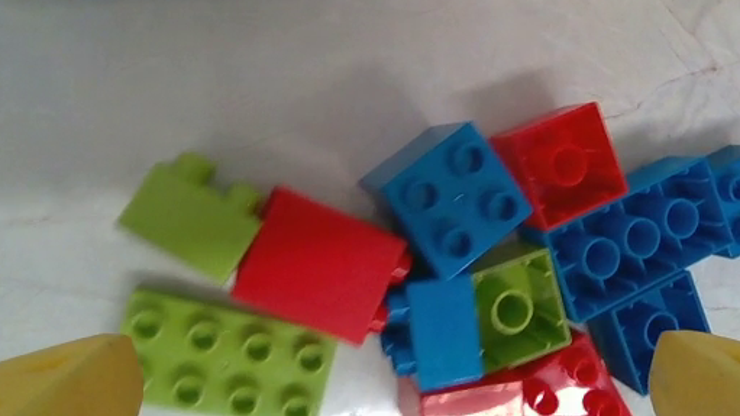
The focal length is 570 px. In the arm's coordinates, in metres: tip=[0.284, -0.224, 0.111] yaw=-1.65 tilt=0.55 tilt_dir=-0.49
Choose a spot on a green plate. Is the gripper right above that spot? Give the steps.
Green plate: pixel (232, 357)
Going straight down, the gripper lands at: (337, 289)
Gap right in the image ~ -0.028 m
Gap up in the image ~ -0.023 m
Image right, in the arm's axes = (cos(yaw), sin(yaw)) = (cos(-1.65), sin(-1.65)) = (-0.079, -0.997)
Image up, in the arm's axes = (-sin(yaw), cos(yaw)) = (0.997, -0.079)
Move = gap right * image right + gap up * image up = -0.028 * (-0.079, -0.997) + (-0.023) * (0.997, -0.079) = (-0.021, 0.030) m
Goal = tip + move = (0.284, -0.224) + (-0.021, 0.030) = (0.263, -0.194) m
Distance to move = sqrt((-0.021)**2 + 0.030**2) = 0.037 m
Lined up (within 0.02 m)? 0.037 >= 0.02, so no
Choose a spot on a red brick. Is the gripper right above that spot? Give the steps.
Red brick: pixel (319, 263)
Going straight down, the gripper lands at: (337, 289)
Gap right in the image ~ -0.006 m
Gap up in the image ~ 0.008 m
Image right, in the arm's axes = (cos(yaw), sin(yaw)) = (cos(-1.65), sin(-1.65)) = (-0.079, -0.997)
Image up, in the arm's axes = (-sin(yaw), cos(yaw)) = (0.997, -0.079)
Move = gap right * image right + gap up * image up = -0.006 * (-0.079, -0.997) + 0.008 * (0.997, -0.079) = (0.008, 0.005) m
Goal = tip + move = (0.284, -0.224) + (0.008, 0.005) = (0.292, -0.219) m
Distance to move = sqrt(0.008**2 + 0.005**2) = 0.009 m
Lined up (within 0.02 m)? 0.009 < 0.02, so yes
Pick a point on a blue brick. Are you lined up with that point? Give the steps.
Blue brick: pixel (449, 193)
Going straight down, the gripper lands at: (337, 289)
Gap right in the image ~ 0.028 m
Gap up in the image ~ 0.025 m
Image right, in the arm's axes = (cos(yaw), sin(yaw)) = (cos(-1.65), sin(-1.65)) = (-0.079, -0.997)
Image up, in the arm's axes = (-sin(yaw), cos(yaw)) = (0.997, -0.079)
Move = gap right * image right + gap up * image up = 0.028 * (-0.079, -0.997) + 0.025 * (0.997, -0.079) = (0.023, -0.030) m
Goal = tip + move = (0.284, -0.224) + (0.023, -0.030) = (0.307, -0.254) m
Distance to move = sqrt(0.023**2 + (-0.030)**2) = 0.038 m
Lined up (within 0.02 m)? 0.038 >= 0.02, so no
